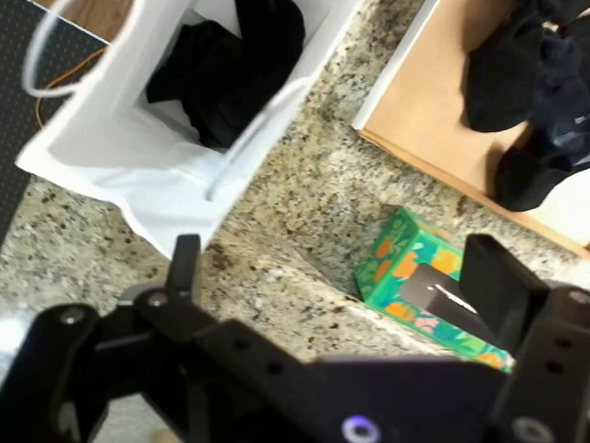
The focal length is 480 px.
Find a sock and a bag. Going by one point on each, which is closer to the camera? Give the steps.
Sock: pixel (503, 59), depth ≈ 57.6 cm
Bag: pixel (117, 150), depth ≈ 44.7 cm
Compare the depths: 44.7 < 57.6
Closer to the camera: bag
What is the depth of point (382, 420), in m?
0.071
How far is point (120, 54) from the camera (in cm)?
33.4
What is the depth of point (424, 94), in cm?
61.9
